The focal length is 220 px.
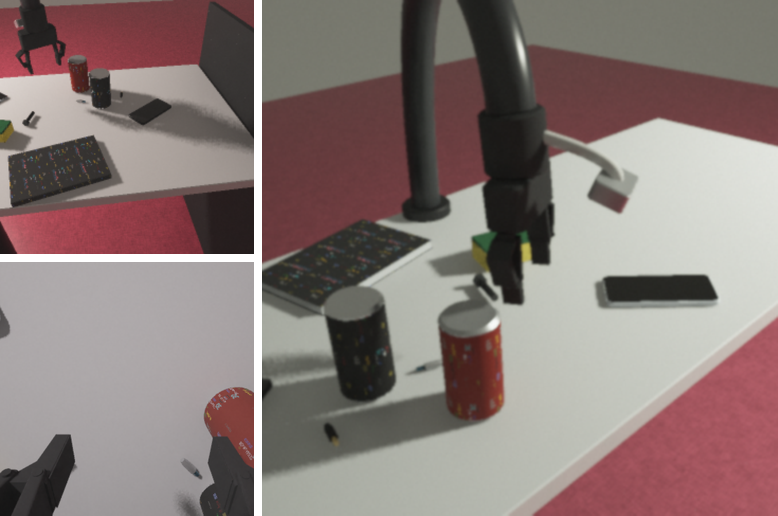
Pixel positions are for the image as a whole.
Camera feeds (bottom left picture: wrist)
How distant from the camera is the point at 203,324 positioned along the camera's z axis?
0.210 m

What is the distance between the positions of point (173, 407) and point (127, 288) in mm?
134

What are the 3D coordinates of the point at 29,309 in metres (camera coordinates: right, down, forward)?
(-0.092, -0.075, 0.213)

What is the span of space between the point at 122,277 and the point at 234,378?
6.12 inches

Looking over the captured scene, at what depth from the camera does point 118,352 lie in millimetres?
224

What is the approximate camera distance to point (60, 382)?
240 mm

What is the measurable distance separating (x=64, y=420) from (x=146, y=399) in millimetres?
98

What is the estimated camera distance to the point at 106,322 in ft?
0.702

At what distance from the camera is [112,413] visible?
0.252 metres

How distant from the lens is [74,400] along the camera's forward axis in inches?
9.75

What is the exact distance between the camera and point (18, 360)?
9.16 inches

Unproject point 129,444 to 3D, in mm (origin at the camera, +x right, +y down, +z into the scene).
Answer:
(3, 68, 267)

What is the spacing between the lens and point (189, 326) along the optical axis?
211 mm

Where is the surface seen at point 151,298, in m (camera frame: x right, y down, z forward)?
(0.024, -0.086, 0.203)

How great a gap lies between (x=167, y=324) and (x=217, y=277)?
0.061m

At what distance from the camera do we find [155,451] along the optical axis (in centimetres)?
27.0

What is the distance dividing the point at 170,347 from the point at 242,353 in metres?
0.077

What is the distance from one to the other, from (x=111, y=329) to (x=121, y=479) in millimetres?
194
